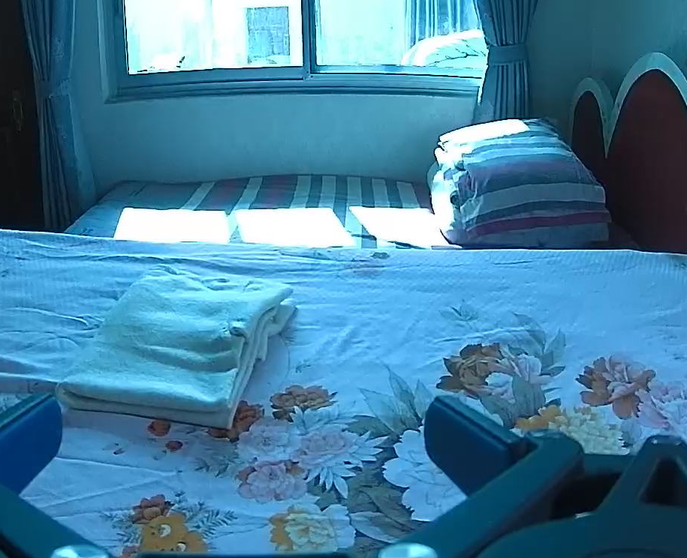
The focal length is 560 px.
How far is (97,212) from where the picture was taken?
6.491 feet

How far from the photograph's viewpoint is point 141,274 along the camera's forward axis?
802 mm

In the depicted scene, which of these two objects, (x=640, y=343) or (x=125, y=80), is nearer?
(x=640, y=343)

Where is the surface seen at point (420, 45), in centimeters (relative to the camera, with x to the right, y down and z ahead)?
(35.7, -99.8, 226.1)

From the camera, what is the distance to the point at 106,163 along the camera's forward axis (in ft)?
7.667

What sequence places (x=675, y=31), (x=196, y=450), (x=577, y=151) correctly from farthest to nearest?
(x=577, y=151) → (x=675, y=31) → (x=196, y=450)

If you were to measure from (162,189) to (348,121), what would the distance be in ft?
2.757

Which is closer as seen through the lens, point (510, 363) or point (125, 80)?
point (510, 363)

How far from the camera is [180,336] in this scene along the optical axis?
1.788 ft

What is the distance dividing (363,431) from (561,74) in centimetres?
213.0

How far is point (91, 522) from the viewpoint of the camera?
34.4 cm

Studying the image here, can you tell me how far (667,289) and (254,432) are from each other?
670 millimetres

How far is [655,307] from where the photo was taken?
720 millimetres

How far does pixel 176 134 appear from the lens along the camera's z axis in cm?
230.1

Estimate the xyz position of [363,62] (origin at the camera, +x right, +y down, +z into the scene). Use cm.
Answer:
(10.9, -93.1, 230.3)

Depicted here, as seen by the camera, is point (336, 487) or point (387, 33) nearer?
point (336, 487)

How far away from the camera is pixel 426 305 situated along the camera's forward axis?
2.361ft

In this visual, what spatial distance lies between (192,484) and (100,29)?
91.49 inches

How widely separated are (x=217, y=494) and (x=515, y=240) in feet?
4.747

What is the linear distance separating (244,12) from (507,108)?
1190mm

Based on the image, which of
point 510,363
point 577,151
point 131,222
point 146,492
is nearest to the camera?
point 146,492

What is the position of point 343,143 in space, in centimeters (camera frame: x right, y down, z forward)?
(0.8, -57.2, 233.5)

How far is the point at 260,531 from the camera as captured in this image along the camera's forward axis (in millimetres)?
357
